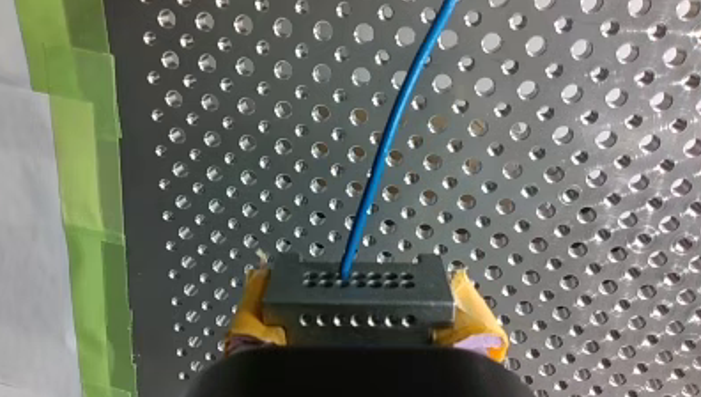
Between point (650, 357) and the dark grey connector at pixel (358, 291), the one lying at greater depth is point (650, 357).
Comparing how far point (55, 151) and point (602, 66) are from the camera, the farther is point (55, 151).
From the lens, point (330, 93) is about 27 cm away.
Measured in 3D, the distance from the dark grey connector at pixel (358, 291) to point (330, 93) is 17 cm.
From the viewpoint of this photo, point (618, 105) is 25 cm away.
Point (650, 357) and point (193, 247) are 27 cm apart.
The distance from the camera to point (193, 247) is 32 cm.
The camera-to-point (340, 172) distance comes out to 29 cm.
